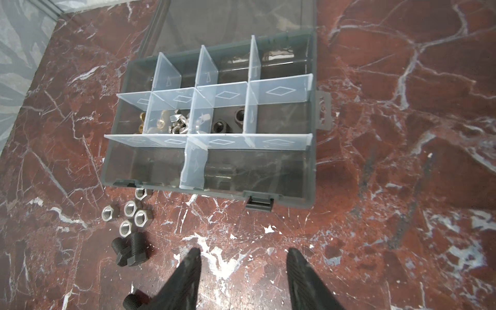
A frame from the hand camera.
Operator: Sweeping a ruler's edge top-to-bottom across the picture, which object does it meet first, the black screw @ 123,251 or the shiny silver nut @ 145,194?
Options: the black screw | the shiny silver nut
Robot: the shiny silver nut
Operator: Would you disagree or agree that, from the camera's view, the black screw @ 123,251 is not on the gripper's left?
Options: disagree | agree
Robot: disagree
